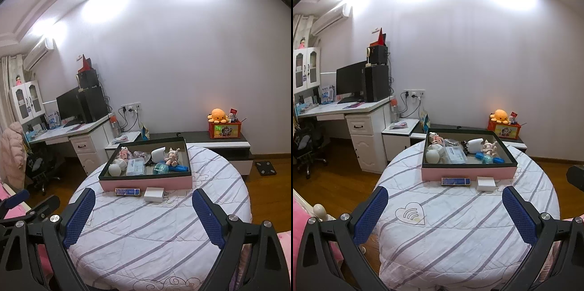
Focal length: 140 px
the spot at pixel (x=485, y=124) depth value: 1522 millimetres.
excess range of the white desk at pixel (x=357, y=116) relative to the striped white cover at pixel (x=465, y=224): 808 millimetres.
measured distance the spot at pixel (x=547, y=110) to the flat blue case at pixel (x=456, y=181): 1707 millimetres.
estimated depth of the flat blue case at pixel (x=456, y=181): 358 millimetres.
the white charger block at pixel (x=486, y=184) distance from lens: 341 millimetres.
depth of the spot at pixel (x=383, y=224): 249 millimetres.
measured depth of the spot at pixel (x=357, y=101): 1256 millimetres.
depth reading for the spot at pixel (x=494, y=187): 336 millimetres.
